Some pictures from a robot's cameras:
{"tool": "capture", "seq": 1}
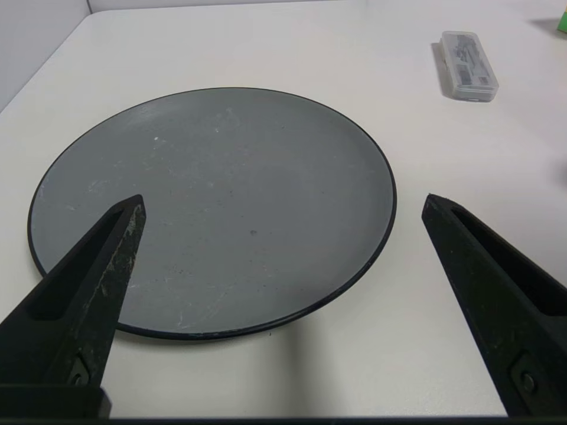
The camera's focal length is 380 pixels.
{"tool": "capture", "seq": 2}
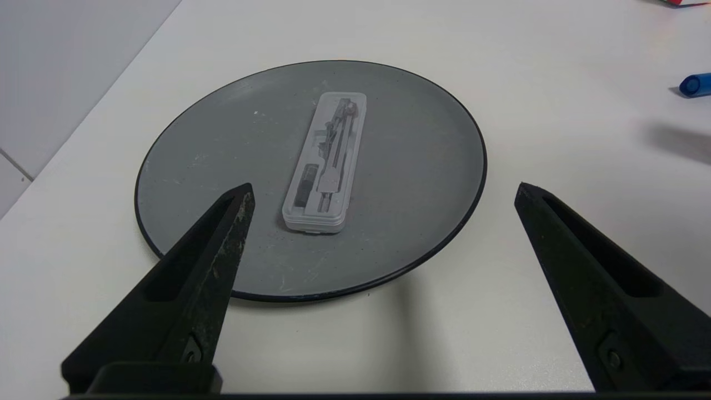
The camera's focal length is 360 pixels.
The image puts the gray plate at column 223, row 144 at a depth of 27 centimetres.
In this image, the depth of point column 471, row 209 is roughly 19 centimetres.
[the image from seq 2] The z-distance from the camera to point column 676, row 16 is 37 centimetres.
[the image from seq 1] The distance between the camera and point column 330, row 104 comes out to 35 centimetres.
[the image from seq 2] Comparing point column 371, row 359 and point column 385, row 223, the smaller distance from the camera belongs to point column 371, row 359.
